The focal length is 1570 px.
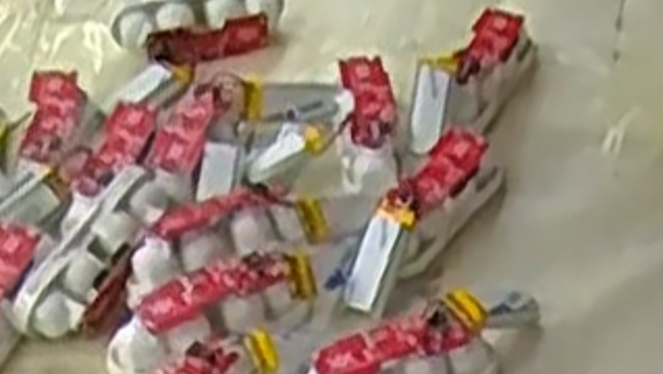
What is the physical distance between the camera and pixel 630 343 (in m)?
0.46

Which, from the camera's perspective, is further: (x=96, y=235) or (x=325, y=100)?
(x=325, y=100)

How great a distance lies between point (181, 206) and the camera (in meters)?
0.48

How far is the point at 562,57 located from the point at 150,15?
0.15m

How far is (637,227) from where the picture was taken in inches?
19.44

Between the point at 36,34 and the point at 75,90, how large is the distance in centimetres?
5.8

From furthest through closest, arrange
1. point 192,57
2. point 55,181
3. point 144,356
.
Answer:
point 192,57 → point 55,181 → point 144,356

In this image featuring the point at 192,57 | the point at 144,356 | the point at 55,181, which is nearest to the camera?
the point at 144,356

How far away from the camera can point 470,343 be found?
17.46 inches

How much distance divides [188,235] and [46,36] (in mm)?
143

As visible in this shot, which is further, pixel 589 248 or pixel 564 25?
pixel 564 25

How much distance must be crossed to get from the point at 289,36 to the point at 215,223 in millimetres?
126

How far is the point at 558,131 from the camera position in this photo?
1.748ft

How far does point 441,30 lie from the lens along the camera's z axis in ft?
1.91

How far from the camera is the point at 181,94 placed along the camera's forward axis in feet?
1.73

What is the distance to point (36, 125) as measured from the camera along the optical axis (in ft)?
1.70

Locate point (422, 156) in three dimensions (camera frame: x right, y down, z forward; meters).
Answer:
(0.030, -0.010, 0.511)

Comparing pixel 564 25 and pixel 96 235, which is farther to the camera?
pixel 564 25

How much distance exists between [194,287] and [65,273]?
1.55 inches

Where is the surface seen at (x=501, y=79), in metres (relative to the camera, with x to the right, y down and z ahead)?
(0.059, -0.037, 0.538)

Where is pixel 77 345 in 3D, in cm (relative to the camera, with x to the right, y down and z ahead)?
(-7.4, 4.7, 46.5)

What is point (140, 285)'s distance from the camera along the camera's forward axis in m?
0.46

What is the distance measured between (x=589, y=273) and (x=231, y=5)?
17.3 centimetres
